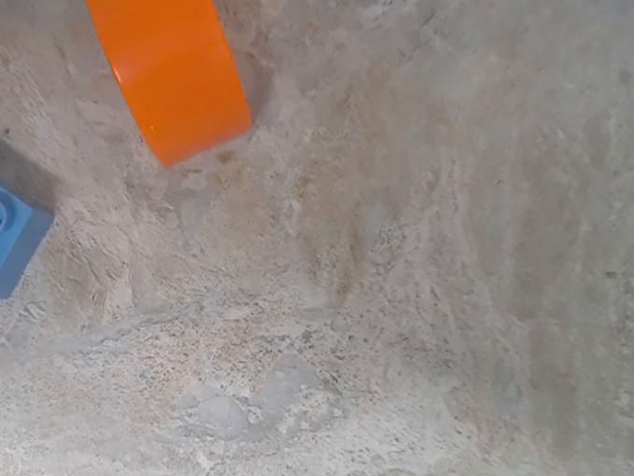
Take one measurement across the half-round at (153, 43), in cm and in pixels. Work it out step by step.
Real size ~ 3.2 cm
Endpoints: (108, 61), (218, 18)
Size in the image = sqrt((218 - 108)**2 + (61 - 18)**2) = 118 px
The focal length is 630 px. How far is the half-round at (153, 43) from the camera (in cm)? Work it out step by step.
Distance from the camera = focal length * real size / size in the image = 630 * 3.2 / 118 = 17.1 cm
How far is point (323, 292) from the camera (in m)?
0.204
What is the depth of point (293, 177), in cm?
20.4
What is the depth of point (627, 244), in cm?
19.4
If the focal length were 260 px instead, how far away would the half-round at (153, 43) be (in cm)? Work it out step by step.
Distance from the camera = focal length * real size / size in the image = 260 * 3.2 / 118 = 7.1 cm
